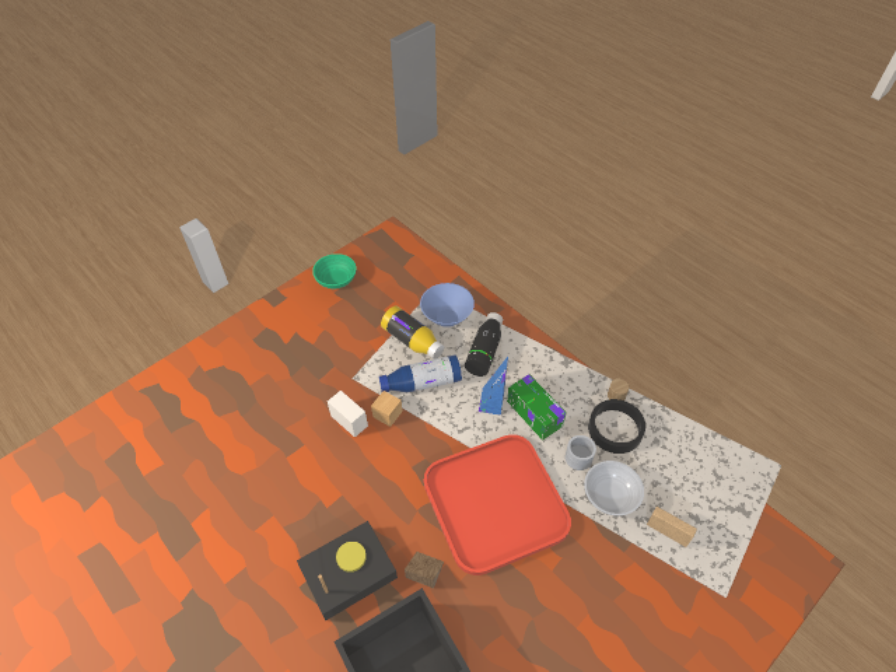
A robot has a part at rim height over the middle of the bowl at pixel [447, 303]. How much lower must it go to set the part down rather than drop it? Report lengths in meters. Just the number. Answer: 0.043
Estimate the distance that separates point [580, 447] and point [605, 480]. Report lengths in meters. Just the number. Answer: 0.068
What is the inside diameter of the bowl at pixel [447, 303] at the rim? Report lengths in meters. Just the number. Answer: 0.096
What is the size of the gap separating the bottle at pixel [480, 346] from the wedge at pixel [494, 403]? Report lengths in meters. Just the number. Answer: 0.020
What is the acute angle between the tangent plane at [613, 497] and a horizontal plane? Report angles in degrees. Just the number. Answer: 0
